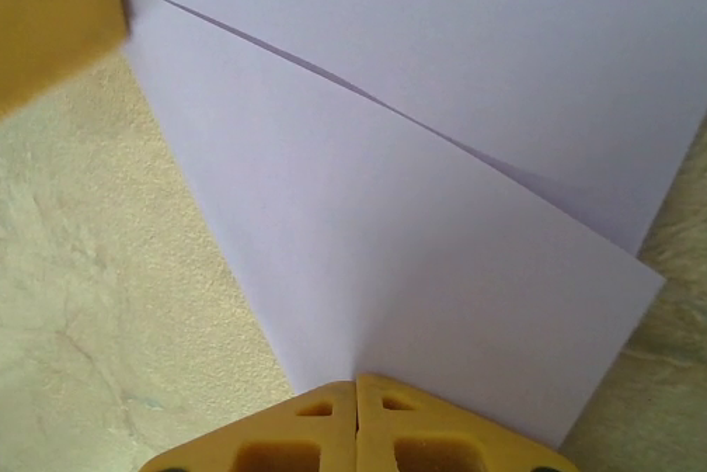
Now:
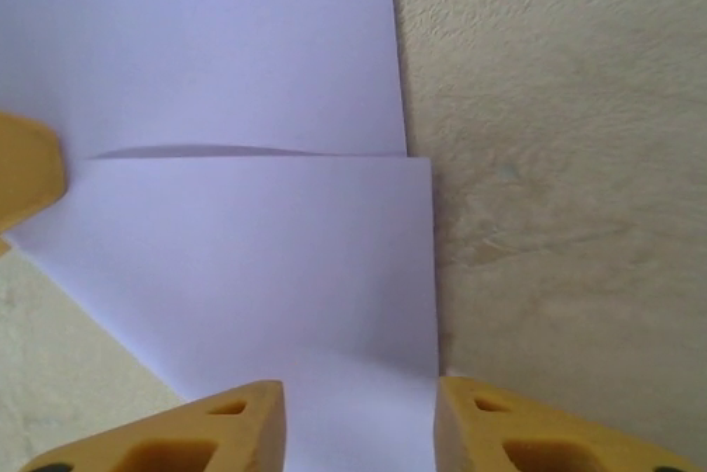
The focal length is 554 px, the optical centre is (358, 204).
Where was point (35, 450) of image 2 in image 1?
[136, 428]
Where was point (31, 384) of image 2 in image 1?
[128, 358]
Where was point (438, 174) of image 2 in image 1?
moved
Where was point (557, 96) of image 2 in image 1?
out of view
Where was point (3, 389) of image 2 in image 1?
[96, 355]
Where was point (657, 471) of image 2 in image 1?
on the gripper
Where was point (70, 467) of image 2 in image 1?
on the gripper
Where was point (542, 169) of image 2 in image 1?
out of view
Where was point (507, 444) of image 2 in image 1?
on the gripper
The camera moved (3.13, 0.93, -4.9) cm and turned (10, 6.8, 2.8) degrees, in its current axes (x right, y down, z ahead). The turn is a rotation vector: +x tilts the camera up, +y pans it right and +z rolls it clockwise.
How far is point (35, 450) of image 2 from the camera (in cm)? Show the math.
In image 1: (136, 428)
Lens distortion: small
Without the rotation = (136, 428) rotated by (-10, -6.8, -2.8) degrees = (44, 583)
Shift in y = 583 - 450 = 133 px
Pixels from centre = 583 - 204 = 379 px
Depth = (focal length · move down - pixels from centre · move ahead) / shift = (554 · 0.93 - 379 · (-4.9)) / 133 = (515.22 - (-1857.1)) / 133 = 2372.32 / 133 = 17.8 cm
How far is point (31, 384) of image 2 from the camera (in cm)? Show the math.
In image 1: (128, 358)
Lens distortion: small
Without the rotation = (128, 358) rotated by (-10, -6.8, -2.8) degrees = (38, 497)
Shift in y = 497 - 384 = 113 px
Pixels from centre = 497 - 204 = 293 px
Depth = (focal length · move down - pixels from centre · move ahead) / shift = (554 · 0.93 - 293 · (-4.9)) / 113 = (515.22 - (-1435.7)) / 113 = 1950.92 / 113 = 17.3 cm
